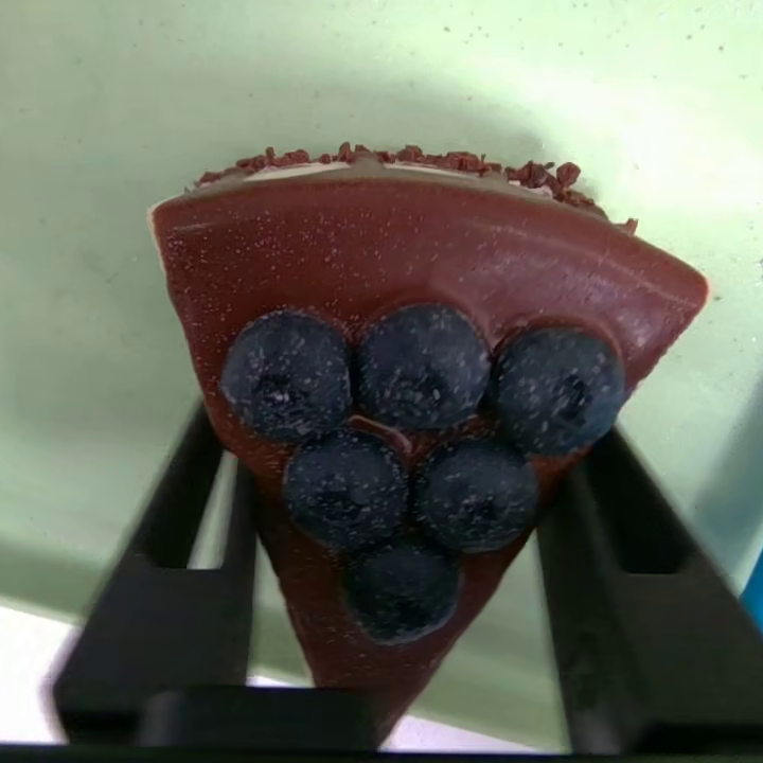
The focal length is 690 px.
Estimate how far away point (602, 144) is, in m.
0.120
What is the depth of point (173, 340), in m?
0.134
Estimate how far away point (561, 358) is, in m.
0.088
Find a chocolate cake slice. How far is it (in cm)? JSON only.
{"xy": [418, 350], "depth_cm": 8.8}
